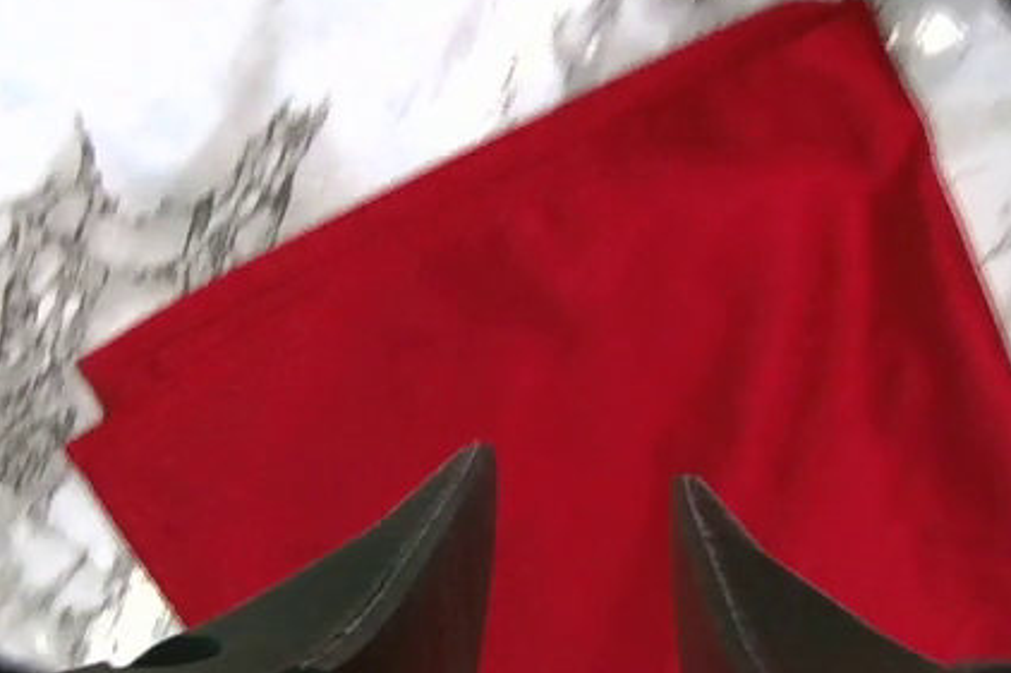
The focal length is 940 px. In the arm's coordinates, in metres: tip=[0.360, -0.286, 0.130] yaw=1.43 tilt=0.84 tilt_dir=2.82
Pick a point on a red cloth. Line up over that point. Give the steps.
Red cloth: pixel (703, 271)
Spot straight below the gripper: (514, 426)
Offset right in the picture ≈ 0.052 m
Offset up in the picture ≈ 0.042 m
Picture right, in the arm's axes = (cos(yaw), sin(yaw)) = (cos(1.43), sin(1.43)) = (0.140, 0.990)
Picture up, in the arm's axes = (-sin(yaw), cos(yaw)) = (-0.990, 0.140)
Move = offset right × picture right + offset up × picture up = 0.052 × (0.140, 0.990) + 0.042 × (-0.990, 0.140) = (-0.034, 0.057) m
Target = tip + move = (0.360, -0.286) + (-0.034, 0.057) = (0.326, -0.229) m
Length of the move = √((-0.034)² + 0.057²) = 0.066 m
Lined up before the move (within 0.02 m)? 0.066 ≥ 0.02, so no
